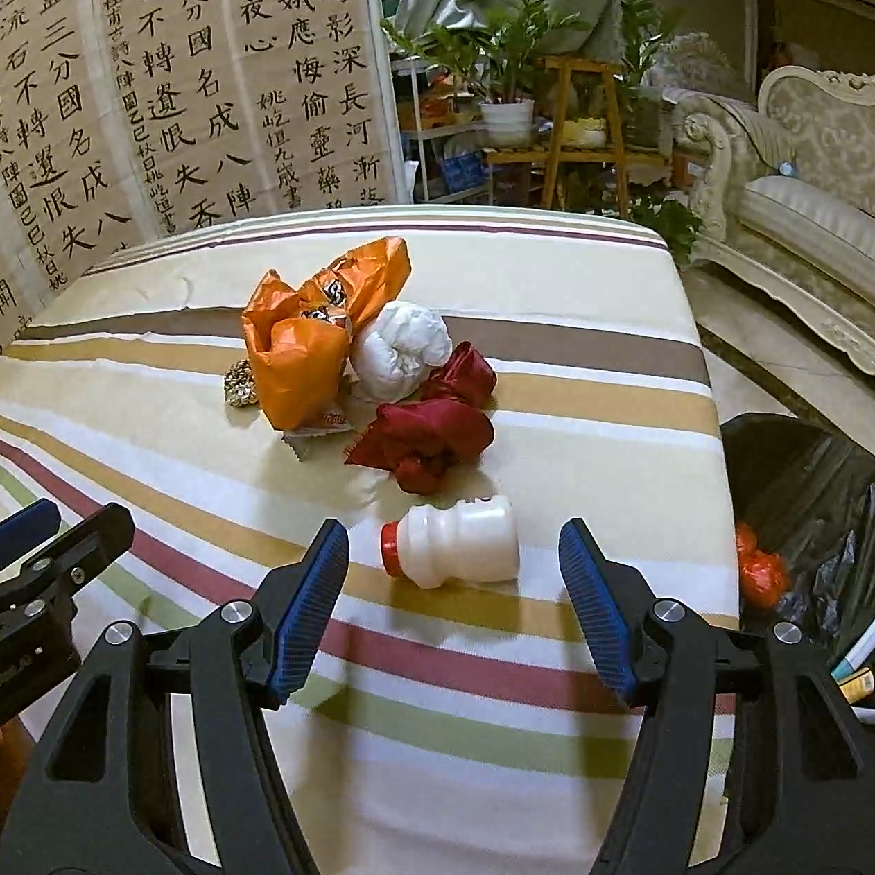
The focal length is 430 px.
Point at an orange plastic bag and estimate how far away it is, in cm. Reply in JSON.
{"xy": [308, 334], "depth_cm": 14.0}
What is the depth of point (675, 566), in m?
0.123
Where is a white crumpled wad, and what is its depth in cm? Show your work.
Pixel: (401, 355)
Opposite edges: (358, 385), (438, 312)
Size in the image = sqrt((438 - 358)**2 + (385 - 312)**2) = 108 px
True size ~ 4.3 cm
Distance from the camera = focal length * true size / size in the image = 430 * 4.3 / 108 = 17.1 cm
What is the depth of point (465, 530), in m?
0.117
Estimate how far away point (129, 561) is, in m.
0.138
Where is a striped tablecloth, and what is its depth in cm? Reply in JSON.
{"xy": [176, 403], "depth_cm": 20.1}
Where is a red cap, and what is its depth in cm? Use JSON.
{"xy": [391, 549], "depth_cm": 12.0}
